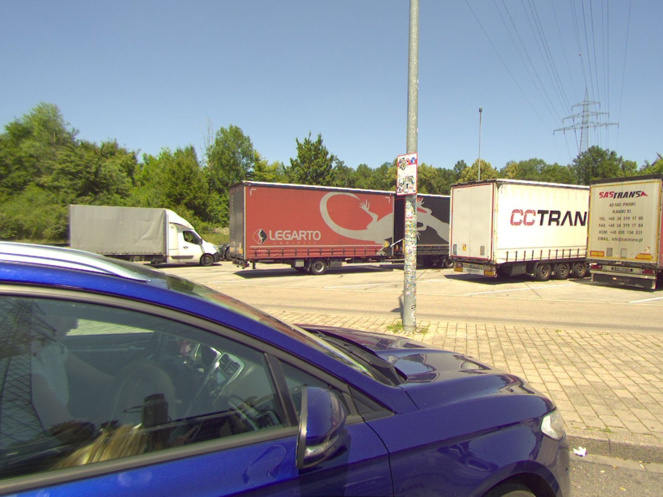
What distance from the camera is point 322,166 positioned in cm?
4455

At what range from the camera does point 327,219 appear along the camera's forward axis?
19.3 metres

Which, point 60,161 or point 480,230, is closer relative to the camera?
point 480,230

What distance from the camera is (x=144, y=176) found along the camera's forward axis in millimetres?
44951

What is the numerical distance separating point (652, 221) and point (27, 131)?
55.3 meters

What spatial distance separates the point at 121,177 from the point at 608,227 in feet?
136

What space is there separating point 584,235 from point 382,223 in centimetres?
908

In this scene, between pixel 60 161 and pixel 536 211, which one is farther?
pixel 60 161

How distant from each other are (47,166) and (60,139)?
333cm

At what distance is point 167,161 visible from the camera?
37944 millimetres

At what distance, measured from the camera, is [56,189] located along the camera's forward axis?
38167 millimetres

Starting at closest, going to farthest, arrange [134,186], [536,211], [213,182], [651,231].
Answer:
[651,231], [536,211], [134,186], [213,182]

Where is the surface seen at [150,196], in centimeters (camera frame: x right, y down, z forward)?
(-1622, -450, 3792)

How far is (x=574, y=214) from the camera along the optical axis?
58.2 ft

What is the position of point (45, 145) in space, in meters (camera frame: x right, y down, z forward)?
(-28.40, -9.89, 42.59)

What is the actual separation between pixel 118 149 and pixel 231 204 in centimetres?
3535

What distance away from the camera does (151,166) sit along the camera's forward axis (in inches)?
1710

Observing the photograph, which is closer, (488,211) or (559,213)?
(488,211)

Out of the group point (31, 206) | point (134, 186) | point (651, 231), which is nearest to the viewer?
point (651, 231)

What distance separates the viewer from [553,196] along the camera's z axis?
17.0 metres

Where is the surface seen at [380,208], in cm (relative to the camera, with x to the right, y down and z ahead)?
(253, -195, 2065)

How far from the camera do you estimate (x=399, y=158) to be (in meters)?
6.55

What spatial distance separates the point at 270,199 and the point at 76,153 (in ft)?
97.8
